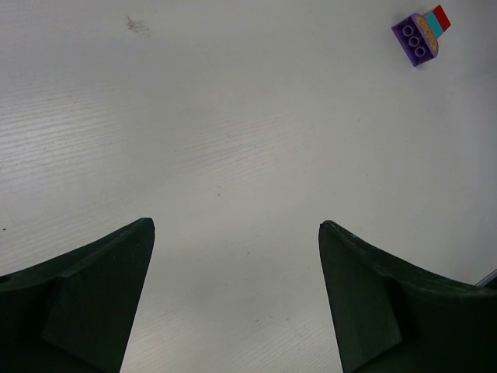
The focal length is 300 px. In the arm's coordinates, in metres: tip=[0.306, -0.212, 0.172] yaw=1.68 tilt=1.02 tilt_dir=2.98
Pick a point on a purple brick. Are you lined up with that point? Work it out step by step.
Purple brick: at (416, 38)
Where the gripper would land, going straight down: (176, 221)
Error right in the picture ≈ 0.294 m
Error up in the picture ≈ 0.232 m
Picture right, in the arm's axes = (cos(yaw), sin(yaw)) = (cos(1.68), sin(1.68)) = (-0.109, 0.994)
Picture up, in the arm's axes = (-sin(yaw), cos(yaw)) = (-0.994, -0.109)
Move = error right × picture right + error up × picture up = 0.294 × (-0.109, 0.994) + 0.232 × (-0.994, -0.109) = (-0.263, 0.267) m
Goal = tip + move = (0.306, -0.212) + (-0.263, 0.267) = (0.043, 0.055) m
Length of the move = √((-0.263)² + 0.267²) = 0.375 m
Lined up (within 0.02 m)? 0.375 ≥ 0.02, so no
